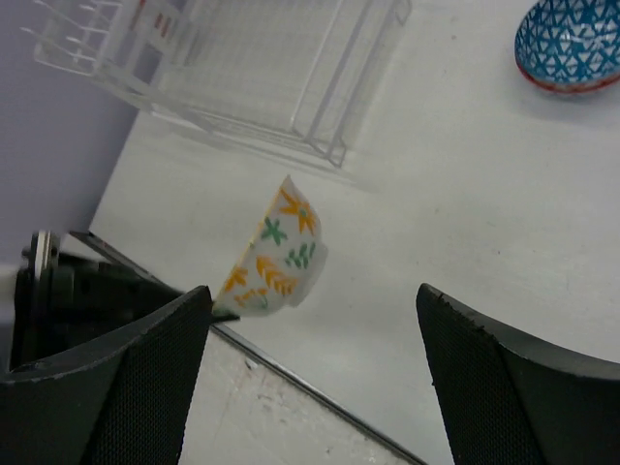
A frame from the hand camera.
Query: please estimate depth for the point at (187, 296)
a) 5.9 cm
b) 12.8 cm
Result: b) 12.8 cm
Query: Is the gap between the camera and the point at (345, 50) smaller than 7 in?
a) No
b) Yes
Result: a) No
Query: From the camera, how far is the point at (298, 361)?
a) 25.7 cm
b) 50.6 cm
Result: b) 50.6 cm
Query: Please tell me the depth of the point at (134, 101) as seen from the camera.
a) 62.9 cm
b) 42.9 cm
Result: a) 62.9 cm
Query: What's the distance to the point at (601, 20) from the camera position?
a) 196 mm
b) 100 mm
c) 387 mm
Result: c) 387 mm
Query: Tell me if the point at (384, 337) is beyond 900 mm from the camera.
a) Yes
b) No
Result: b) No
